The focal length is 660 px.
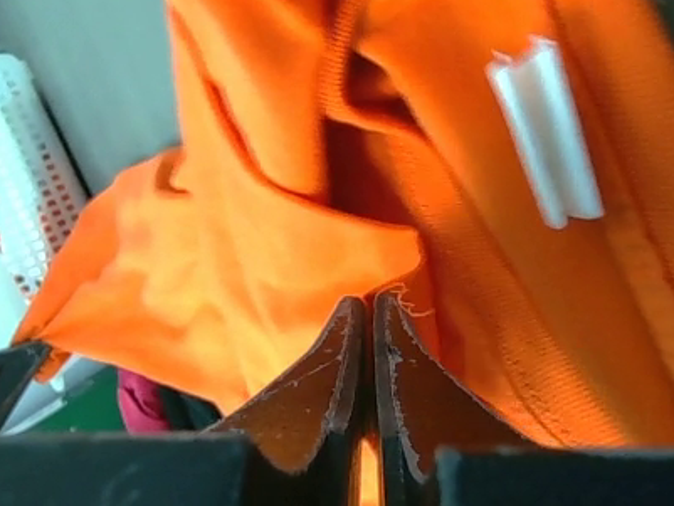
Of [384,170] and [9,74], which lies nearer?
[384,170]

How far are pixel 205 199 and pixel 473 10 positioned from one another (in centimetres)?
13.1

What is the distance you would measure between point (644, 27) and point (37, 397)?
0.79m

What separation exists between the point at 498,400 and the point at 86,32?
332 mm

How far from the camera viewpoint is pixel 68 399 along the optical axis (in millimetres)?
789

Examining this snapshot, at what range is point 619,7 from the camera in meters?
0.08

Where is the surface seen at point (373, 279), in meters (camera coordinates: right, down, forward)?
(0.008, 0.006, 0.149)

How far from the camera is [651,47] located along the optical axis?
8.0 cm

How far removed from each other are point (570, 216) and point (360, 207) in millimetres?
64

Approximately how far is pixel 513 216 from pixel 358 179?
0.156ft

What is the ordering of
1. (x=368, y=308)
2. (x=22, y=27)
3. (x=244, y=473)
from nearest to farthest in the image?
(x=244, y=473) < (x=368, y=308) < (x=22, y=27)

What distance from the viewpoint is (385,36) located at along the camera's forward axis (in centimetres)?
11.6

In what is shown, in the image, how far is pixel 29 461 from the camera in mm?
35

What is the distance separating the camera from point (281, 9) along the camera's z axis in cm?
11.7

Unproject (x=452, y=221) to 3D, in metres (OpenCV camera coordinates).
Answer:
(0.024, -0.007, 0.134)

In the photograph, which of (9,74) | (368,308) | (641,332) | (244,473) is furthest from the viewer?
(9,74)

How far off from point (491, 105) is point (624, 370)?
1.97 inches

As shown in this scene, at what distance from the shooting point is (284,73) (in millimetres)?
126

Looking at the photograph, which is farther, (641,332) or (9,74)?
(9,74)

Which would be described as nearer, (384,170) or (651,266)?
(651,266)

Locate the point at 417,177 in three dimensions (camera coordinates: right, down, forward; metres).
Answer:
(0.017, -0.016, 0.136)

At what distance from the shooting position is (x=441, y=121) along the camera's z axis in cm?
11.3

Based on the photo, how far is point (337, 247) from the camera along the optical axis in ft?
0.49
